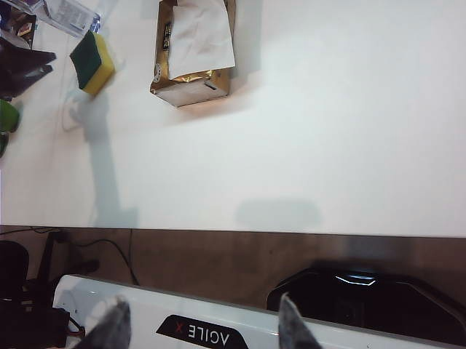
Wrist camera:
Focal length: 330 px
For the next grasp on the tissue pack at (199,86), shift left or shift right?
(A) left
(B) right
(A)
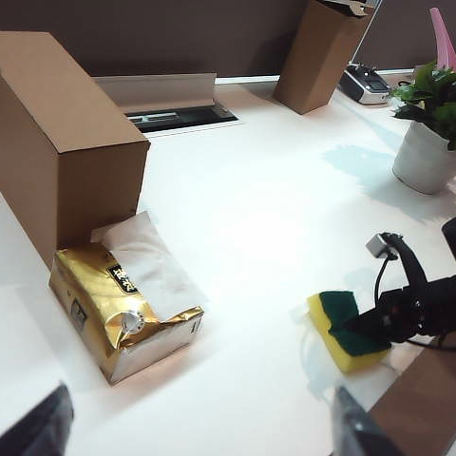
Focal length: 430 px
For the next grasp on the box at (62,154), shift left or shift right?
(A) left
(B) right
(A)
